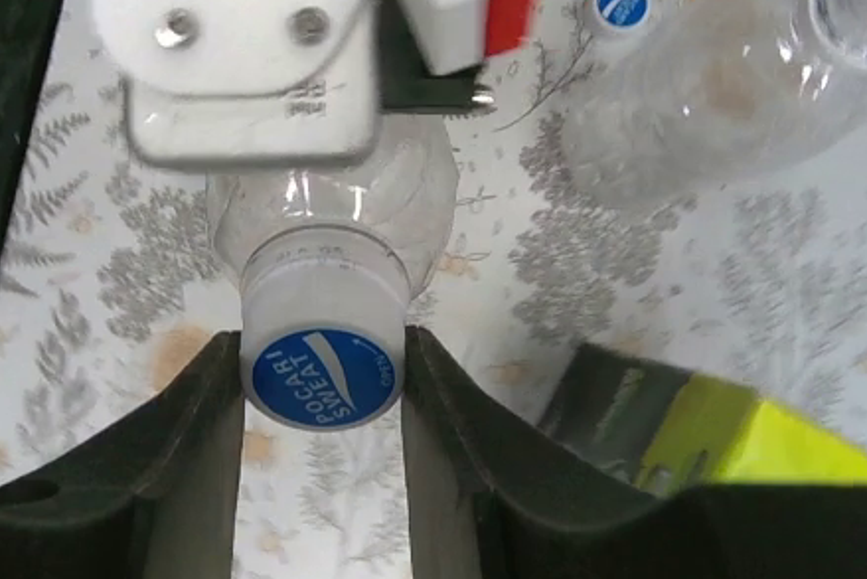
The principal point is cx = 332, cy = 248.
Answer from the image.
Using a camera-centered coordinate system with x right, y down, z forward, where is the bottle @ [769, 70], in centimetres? [12.4, -5.0, 21.8]
